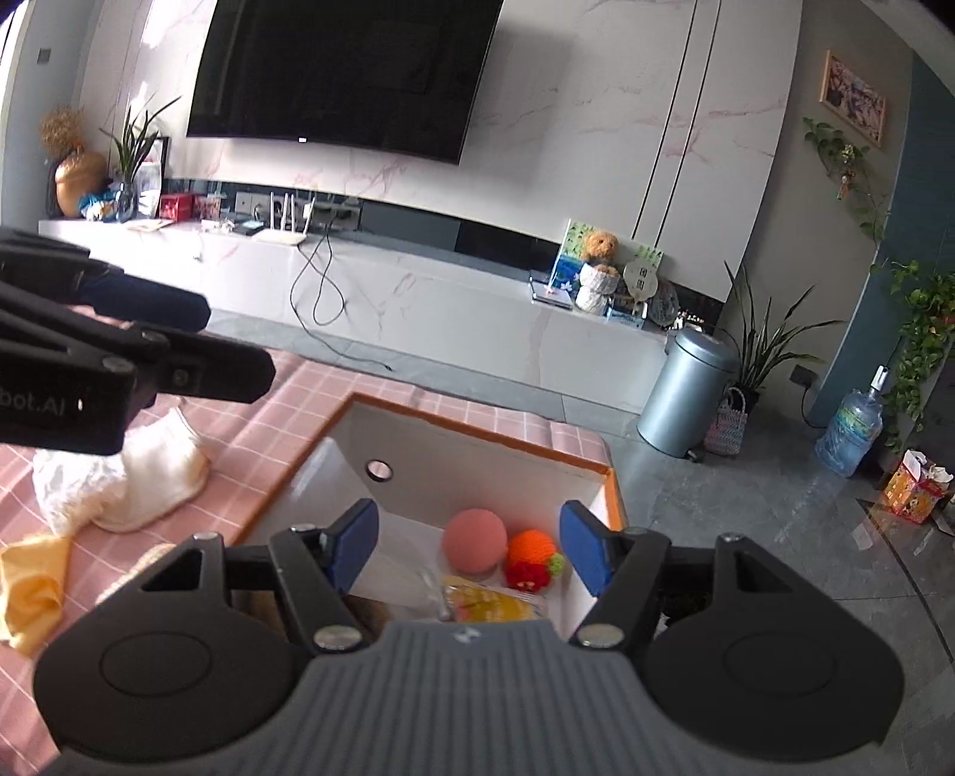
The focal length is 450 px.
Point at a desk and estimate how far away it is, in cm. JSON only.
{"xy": [281, 412], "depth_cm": 49.0}
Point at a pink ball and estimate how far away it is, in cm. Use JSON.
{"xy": [475, 541], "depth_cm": 35.3}
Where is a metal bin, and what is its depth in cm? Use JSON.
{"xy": [684, 397], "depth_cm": 138.1}
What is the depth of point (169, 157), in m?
1.538
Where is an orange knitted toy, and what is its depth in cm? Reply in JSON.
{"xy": [532, 553], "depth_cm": 35.0}
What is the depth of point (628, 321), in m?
1.577
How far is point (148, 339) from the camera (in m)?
0.102
